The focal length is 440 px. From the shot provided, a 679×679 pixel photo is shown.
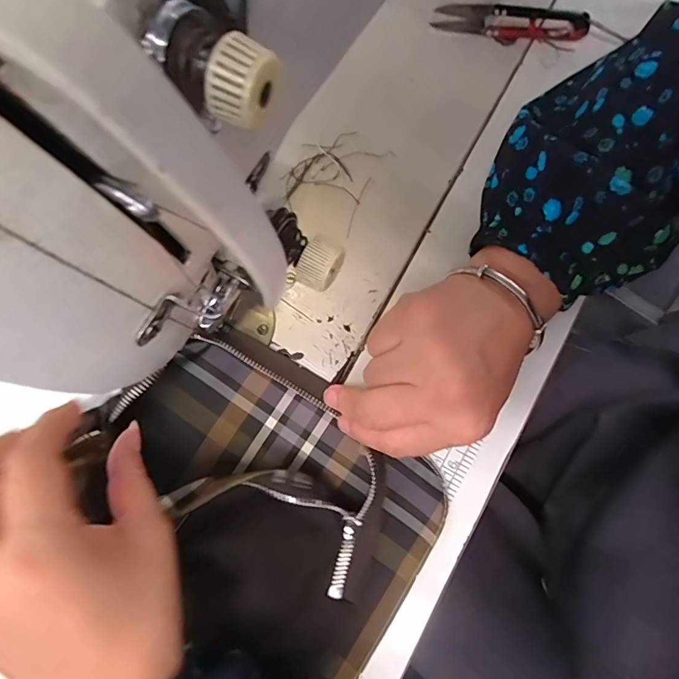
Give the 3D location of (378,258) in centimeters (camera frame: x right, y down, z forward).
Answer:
(2.6, -5.5, 29.9)

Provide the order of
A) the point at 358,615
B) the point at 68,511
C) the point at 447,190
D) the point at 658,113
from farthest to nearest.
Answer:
the point at 447,190
the point at 358,615
the point at 658,113
the point at 68,511

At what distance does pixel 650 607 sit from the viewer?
0.832ft

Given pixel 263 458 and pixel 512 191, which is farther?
pixel 263 458

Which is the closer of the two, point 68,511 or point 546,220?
point 68,511

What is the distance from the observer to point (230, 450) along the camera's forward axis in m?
0.278

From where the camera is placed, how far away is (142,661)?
18.3 cm

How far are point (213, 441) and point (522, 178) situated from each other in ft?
0.782

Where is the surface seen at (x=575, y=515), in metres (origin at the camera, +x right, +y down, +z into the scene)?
(0.204, 0.152, 0.382)

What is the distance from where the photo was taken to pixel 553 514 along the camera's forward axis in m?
0.399

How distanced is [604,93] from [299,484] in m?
0.279

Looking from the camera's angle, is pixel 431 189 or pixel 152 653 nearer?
pixel 152 653

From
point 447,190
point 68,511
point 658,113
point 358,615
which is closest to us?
point 68,511

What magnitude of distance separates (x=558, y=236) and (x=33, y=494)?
26.6 centimetres

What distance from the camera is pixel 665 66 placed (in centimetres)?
23.0

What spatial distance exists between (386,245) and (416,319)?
0.338 feet

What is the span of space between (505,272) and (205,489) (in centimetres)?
20.2

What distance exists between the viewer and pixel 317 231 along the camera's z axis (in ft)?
0.987

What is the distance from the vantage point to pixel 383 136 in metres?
0.313

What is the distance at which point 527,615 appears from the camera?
341mm

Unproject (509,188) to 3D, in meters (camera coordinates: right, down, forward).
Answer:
(0.095, -0.084, 0.245)

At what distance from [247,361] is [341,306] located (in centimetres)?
7.1

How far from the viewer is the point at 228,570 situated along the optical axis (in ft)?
0.822
